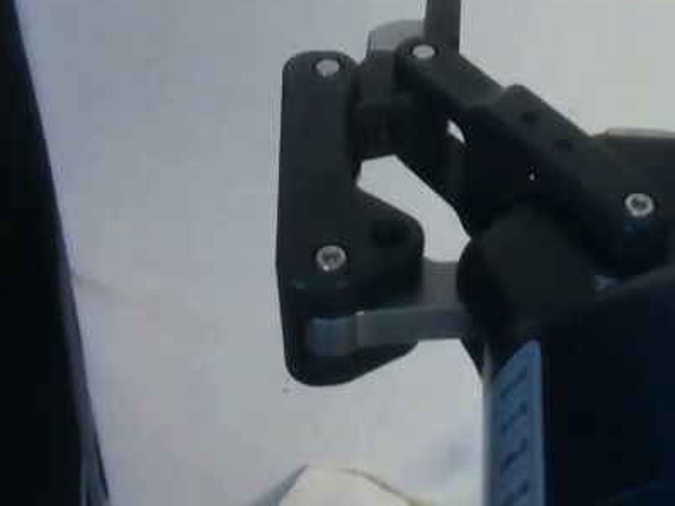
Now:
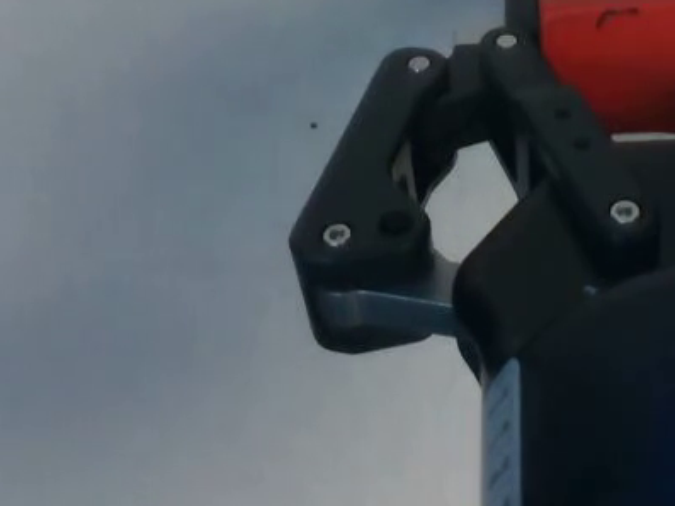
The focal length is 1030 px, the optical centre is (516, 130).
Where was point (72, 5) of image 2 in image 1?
out of view
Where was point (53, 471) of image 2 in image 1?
[196, 95]
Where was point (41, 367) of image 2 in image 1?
out of view
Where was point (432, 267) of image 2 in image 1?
on the gripper
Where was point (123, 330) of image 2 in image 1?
out of view
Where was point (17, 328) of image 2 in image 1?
out of view
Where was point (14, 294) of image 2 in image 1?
out of view
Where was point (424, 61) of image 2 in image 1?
moved
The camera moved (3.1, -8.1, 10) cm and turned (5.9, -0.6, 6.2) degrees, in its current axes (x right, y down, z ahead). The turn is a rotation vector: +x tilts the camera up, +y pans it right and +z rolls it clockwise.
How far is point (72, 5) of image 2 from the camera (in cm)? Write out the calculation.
In image 1: out of view, so can't triangulate
Estimated depth ≈ 29.7 cm
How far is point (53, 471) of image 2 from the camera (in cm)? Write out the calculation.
In image 1: (196, 95)
Lens distortion: small
With the camera's turn undone = (196, 95) rotated by (-5.9, 0.6, -6.2) degrees = (211, 235)
Shift in y = 235 - 471 = -236 px
Pixels from centre = 235 - 130 = 105 px
Depth = (focal length * move down - pixels from centre * move ahead) / shift = (1030 * (-8.1) - 105 * 10) / (-236) = (-8343 - 1050) / (-236) = -9393 / (-236) = 39.8 cm
